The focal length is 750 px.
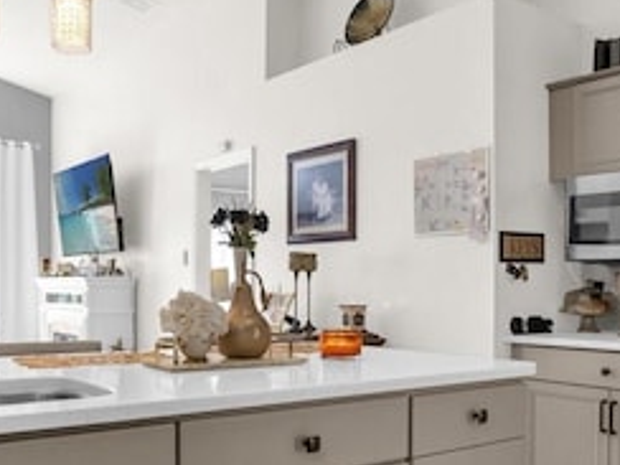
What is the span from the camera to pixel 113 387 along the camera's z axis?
1577 mm

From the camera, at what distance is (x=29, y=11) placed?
643 centimetres

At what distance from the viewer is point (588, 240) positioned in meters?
3.76

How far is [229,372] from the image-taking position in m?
1.83

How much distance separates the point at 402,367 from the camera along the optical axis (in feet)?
6.34

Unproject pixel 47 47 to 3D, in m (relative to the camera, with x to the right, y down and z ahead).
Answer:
(-2.51, -1.76, 7.30)

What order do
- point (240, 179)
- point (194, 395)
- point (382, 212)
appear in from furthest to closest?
point (240, 179) → point (382, 212) → point (194, 395)

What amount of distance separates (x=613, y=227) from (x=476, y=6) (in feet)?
4.16

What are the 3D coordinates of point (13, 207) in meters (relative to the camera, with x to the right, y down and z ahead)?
(-3.25, -0.26, 8.32)

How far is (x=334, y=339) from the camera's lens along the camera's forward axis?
2.17m

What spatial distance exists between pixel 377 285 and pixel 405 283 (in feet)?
0.75

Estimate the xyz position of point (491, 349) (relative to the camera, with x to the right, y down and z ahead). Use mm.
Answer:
(877, 568, 3607)

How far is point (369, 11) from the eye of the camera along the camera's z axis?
15.0 feet

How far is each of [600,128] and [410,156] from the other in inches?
38.6

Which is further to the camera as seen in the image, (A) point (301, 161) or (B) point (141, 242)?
(B) point (141, 242)

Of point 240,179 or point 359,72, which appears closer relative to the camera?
point 359,72

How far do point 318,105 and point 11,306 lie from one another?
5039 millimetres

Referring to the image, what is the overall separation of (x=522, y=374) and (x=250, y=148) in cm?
364

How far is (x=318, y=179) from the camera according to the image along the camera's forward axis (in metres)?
4.73

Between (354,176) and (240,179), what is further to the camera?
(240,179)

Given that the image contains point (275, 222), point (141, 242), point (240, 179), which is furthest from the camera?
point (240, 179)

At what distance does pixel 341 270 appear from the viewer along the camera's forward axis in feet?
15.1

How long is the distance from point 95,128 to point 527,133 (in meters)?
5.07
